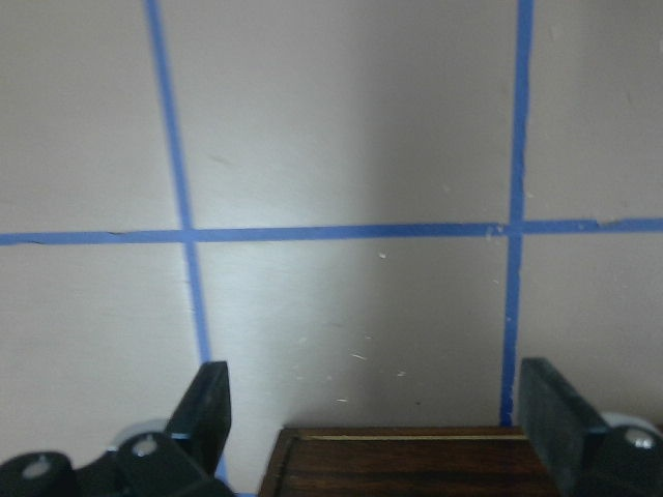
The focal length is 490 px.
Distance of the surface at (64,436) from the lens? Spell it out. forty-three centimetres
does the surface at (536,184) exceed 19 centimetres in distance from the camera
Reply YES or NO. YES
In this picture, how far from the camera is the surface at (258,167)? Spell it out. thirty-five centimetres
Report the depth value at the surface at (544,31). Spell it out. thirty-one centimetres
What depth does the camera see the surface at (636,236) at? Spell it out. thirty-four centimetres
